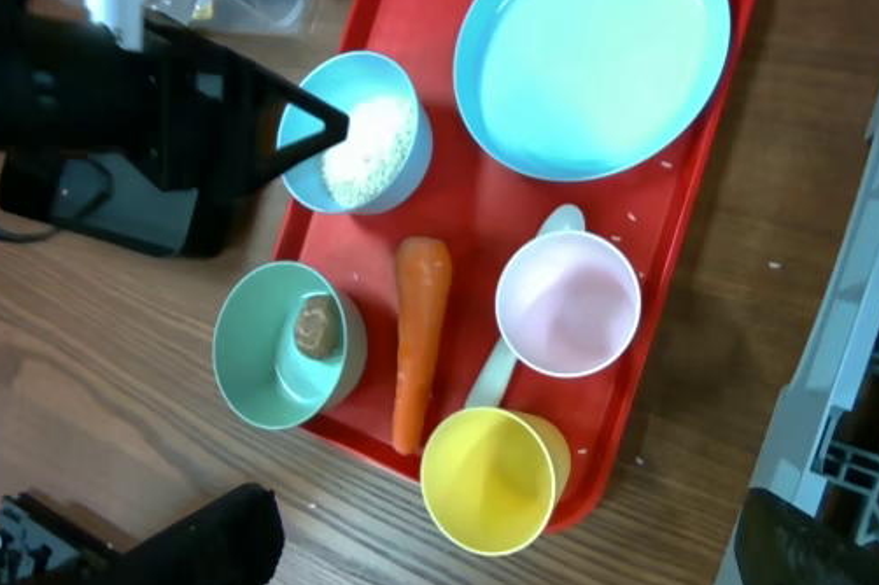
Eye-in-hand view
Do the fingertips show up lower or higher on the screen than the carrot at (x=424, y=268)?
The fingertips are lower in the picture.
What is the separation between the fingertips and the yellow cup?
Estimated at 27.6 centimeters.
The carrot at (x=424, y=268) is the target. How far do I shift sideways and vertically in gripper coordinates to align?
The gripper should go 5.3 centimeters to the left and 6.3 centimeters down.
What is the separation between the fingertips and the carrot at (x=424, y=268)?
Estimated at 29.2 centimeters.
